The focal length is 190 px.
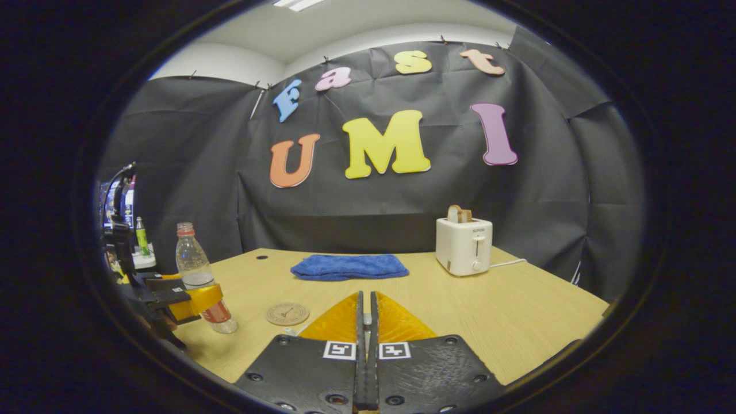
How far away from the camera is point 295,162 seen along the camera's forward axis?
88.4cm

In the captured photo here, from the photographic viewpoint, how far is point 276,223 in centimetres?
89.7

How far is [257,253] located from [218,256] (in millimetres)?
345

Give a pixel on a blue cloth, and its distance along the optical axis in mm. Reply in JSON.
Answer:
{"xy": [349, 267], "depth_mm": 547}

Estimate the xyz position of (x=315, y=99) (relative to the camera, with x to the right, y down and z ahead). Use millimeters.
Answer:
(-324, -753, 882)

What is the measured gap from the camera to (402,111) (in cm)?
70.3

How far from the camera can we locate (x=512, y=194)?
548 mm

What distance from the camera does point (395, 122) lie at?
715mm

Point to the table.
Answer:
(517, 310)

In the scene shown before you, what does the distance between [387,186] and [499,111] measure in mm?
629

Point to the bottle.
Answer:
[192,259]

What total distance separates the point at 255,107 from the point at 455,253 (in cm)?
167.0

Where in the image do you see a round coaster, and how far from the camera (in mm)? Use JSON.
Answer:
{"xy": [287, 314], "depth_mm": 292}

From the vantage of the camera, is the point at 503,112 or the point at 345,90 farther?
the point at 345,90

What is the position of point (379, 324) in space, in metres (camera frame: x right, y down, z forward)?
(0.006, 0.078, 0.093)

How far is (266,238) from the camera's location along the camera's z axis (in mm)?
944

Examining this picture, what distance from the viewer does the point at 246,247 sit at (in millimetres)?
945

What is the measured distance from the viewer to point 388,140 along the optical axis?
2.384ft

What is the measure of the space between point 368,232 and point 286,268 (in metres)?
0.365

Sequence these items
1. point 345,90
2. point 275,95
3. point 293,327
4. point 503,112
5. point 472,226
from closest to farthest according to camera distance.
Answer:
point 293,327 → point 472,226 → point 503,112 → point 345,90 → point 275,95

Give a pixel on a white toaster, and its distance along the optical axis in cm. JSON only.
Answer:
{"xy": [464, 246], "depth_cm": 42.2}

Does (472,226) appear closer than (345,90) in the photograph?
Yes
